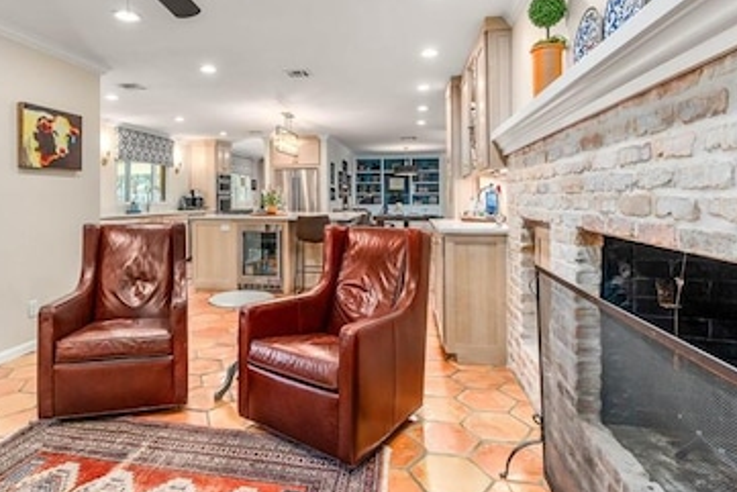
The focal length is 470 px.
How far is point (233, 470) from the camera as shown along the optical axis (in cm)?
202

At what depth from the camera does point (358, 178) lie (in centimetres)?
1278

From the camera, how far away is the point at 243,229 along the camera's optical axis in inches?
222

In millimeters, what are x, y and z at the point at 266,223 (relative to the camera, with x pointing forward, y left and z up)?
(5593, 1288, 309)

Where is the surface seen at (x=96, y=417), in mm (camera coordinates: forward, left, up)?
(2371, 1412, -863)

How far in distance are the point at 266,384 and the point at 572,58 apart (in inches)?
79.9

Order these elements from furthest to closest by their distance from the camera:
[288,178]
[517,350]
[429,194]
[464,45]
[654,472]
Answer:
1. [429,194]
2. [288,178]
3. [464,45]
4. [517,350]
5. [654,472]

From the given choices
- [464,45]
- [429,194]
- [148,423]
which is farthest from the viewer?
[429,194]

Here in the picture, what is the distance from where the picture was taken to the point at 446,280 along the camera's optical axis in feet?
11.1

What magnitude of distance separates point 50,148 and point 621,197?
12.2 feet

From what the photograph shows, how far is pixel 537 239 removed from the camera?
9.46 feet

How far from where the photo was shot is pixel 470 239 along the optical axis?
3.34 meters

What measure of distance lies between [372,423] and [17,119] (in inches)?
126

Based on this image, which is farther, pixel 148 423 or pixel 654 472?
pixel 148 423

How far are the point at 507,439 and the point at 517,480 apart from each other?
12.9 inches

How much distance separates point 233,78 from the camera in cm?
454

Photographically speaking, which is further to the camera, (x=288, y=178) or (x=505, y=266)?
(x=288, y=178)

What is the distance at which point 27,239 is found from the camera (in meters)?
3.22

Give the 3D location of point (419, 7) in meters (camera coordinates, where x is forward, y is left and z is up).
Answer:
(2.93, -0.31, 1.57)

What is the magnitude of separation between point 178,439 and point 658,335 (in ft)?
6.55

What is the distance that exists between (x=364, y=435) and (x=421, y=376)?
0.56 meters

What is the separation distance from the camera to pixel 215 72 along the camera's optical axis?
169 inches
